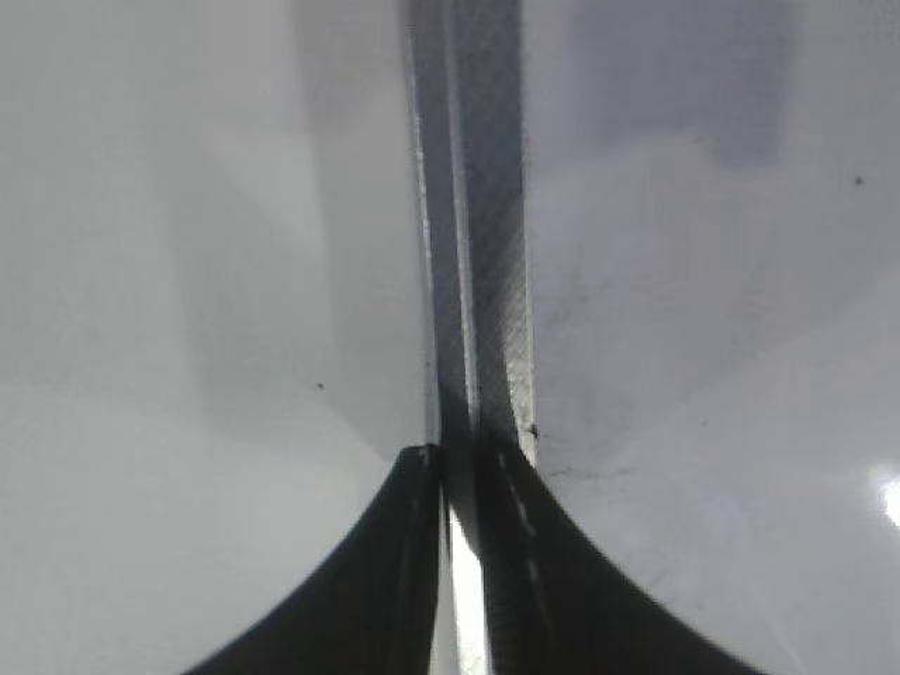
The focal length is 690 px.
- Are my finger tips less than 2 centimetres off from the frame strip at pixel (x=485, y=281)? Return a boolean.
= False
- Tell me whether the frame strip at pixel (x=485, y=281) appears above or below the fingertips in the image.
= Above
